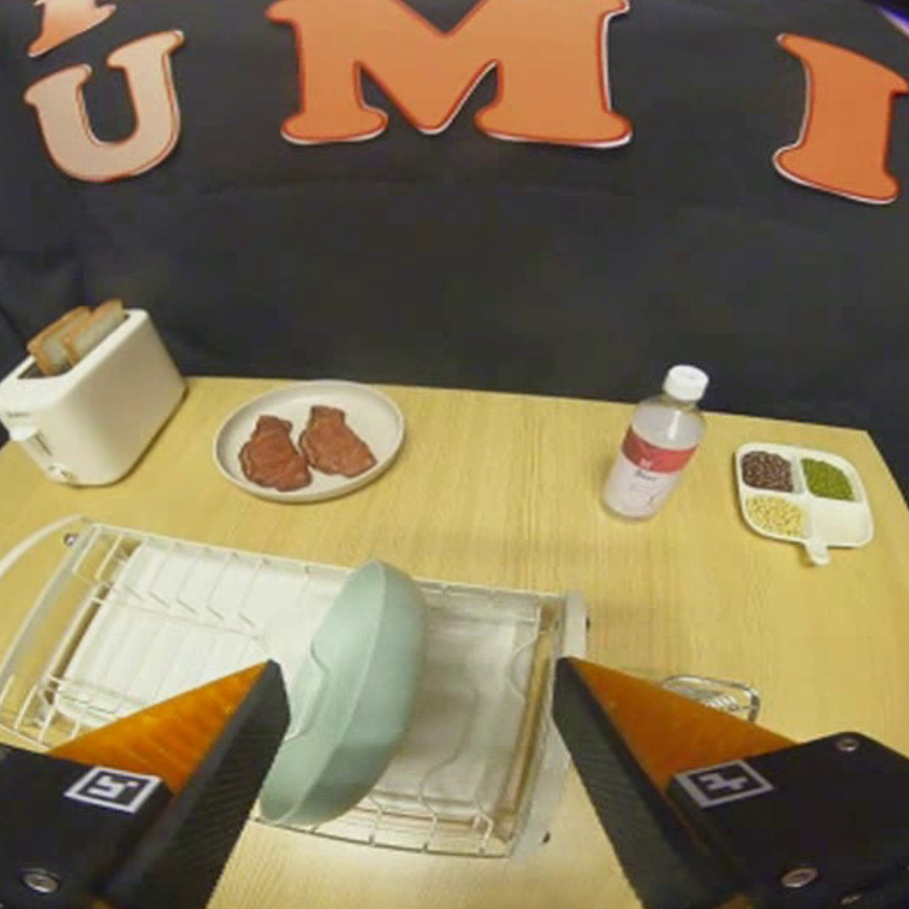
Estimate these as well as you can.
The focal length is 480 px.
1. For my lab report, what is the width of the plate at (368, 411)? A rough figure will do. Spell it out.
Twenty-one centimetres
2. If you measured straight from the toaster at (86, 416) to the plate at (368, 411) with a ruler, what would you get? A rough figure will do. Spell it out.
Thirty-two centimetres
